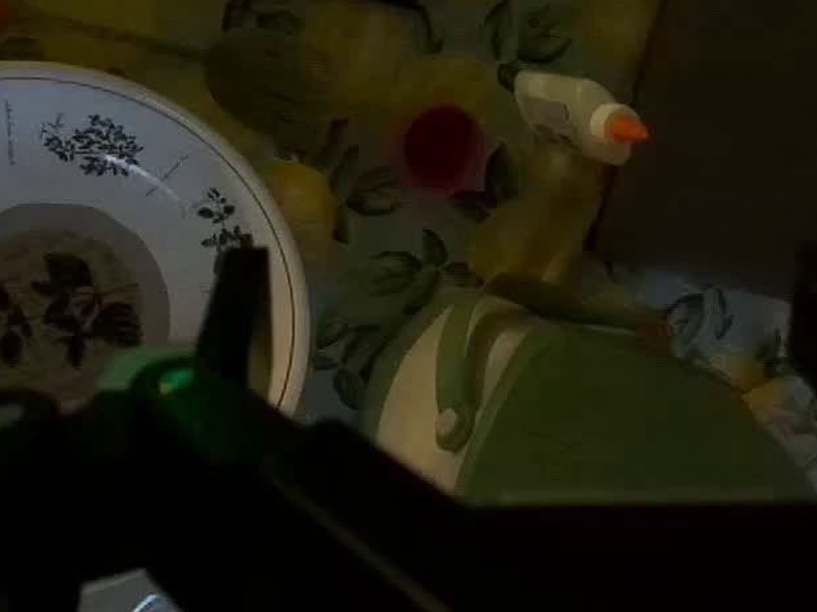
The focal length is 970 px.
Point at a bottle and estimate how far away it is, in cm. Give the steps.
Pixel: (569, 110)
Endpoints: (565, 144), (593, 82)
Apparent size = sqrt((593 - 565)^2 + (144 - 82)^2) = 68 px
Actual size ≈ 4.5 cm
Depth = focal length * actual size / apparent size = 970 * 4.5 / 68 = 64.2 cm
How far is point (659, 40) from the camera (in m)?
0.72
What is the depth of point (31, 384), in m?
0.63
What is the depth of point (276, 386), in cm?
62.1
